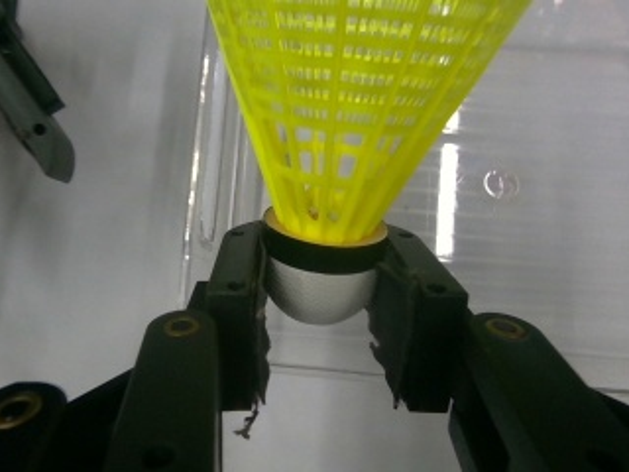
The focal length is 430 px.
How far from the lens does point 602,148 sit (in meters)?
0.218

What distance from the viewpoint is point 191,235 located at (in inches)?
7.75

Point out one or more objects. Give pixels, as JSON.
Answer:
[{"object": "yellow plastic shuttlecock", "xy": [350, 126]}]

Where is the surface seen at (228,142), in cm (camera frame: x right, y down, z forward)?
(-4.2, -4.5, 20.4)

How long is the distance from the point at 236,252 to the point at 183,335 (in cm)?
2.1

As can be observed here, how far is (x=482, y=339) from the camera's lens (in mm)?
69

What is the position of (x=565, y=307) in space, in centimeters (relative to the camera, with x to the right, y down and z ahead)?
(11.4, 3.3, 20.6)

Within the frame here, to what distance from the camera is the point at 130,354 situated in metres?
0.187

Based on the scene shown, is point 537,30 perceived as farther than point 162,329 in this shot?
Yes

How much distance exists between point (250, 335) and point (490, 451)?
0.130 feet

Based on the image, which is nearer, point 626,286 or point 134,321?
point 134,321

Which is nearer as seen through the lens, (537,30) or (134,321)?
(134,321)

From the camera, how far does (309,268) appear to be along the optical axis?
2.88 inches

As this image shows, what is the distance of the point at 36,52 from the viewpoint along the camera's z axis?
206 mm

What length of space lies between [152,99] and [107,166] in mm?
40

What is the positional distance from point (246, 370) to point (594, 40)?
0.244 metres

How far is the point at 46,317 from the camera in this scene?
0.613 ft

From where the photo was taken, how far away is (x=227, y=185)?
0.661ft
